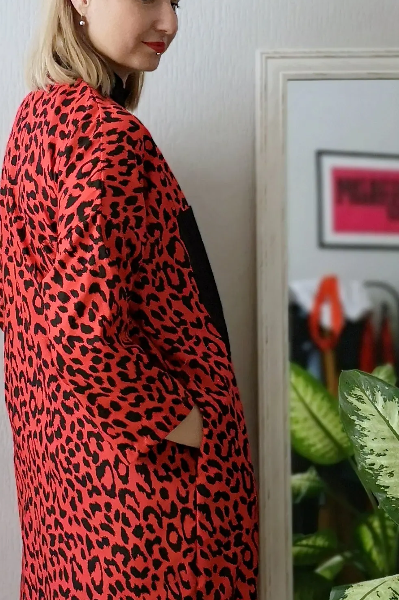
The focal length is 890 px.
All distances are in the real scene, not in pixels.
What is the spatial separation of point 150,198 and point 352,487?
69cm

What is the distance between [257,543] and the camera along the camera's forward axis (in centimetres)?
130

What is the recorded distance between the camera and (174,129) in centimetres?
161

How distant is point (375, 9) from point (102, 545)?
1051 mm

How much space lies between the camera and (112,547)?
116cm

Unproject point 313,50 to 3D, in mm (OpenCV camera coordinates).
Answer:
(204, -447, 1572)

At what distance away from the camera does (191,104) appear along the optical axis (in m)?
1.60

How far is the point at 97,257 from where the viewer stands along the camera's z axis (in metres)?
1.08

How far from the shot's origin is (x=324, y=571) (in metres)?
1.56

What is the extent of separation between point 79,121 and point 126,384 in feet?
1.14

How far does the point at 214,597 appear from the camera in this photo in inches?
46.9

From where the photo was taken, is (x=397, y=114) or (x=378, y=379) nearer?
(x=378, y=379)

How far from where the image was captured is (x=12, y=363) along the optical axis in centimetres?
131

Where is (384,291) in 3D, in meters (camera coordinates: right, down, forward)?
(0.33, -0.02, 1.57)

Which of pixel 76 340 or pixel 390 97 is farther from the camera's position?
pixel 390 97

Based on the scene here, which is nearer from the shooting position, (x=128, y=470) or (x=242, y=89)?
(x=128, y=470)

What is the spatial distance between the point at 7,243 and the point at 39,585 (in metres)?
0.49

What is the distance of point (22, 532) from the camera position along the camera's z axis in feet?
4.67

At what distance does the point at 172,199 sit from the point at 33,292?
23cm

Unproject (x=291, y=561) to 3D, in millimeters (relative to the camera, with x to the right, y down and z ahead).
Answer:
(160, 450, 1557)

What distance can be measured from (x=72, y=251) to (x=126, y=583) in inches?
16.9
